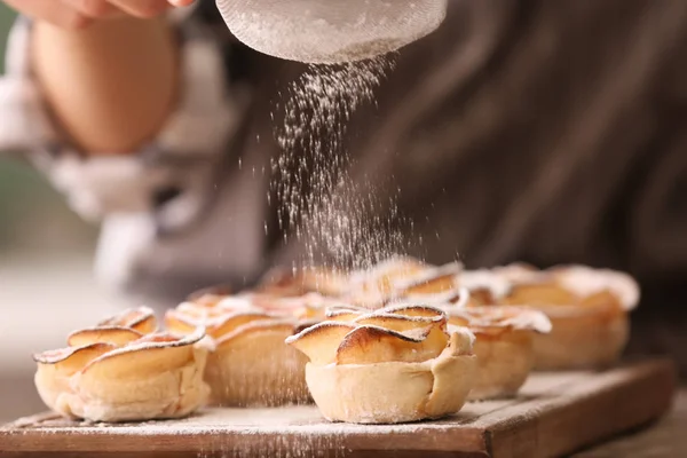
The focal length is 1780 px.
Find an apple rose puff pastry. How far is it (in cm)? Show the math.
Pixel: (387, 365)
Edges: (286, 340), (474, 368)
Size in the image = sqrt((474 - 286)**2 + (368 - 340)**2) = 190 px
Physical size ~ 7.8 cm
Distance = focal length * physical size / size in the image = 1780 * 7.8 / 190 = 73.1 cm
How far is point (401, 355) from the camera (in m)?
0.733
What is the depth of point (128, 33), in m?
1.003
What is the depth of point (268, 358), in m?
0.825
